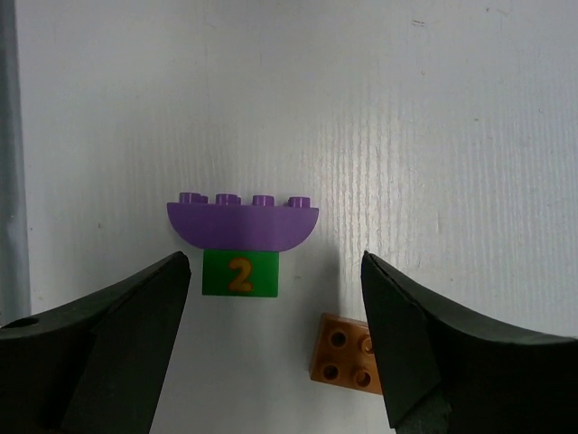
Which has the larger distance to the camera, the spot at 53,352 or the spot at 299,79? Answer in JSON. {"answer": "spot at 299,79"}
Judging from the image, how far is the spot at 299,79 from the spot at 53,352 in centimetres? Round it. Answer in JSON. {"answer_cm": 16}
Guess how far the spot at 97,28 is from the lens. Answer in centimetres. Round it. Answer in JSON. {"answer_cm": 18}
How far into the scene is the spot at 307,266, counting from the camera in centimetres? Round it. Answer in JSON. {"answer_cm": 18}
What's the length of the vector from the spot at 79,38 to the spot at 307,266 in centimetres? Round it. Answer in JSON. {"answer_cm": 16}
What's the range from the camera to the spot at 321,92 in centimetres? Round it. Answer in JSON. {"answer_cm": 18}
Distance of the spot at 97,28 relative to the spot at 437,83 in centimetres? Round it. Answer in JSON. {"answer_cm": 17}
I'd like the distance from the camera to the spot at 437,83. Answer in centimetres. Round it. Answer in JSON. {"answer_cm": 18}
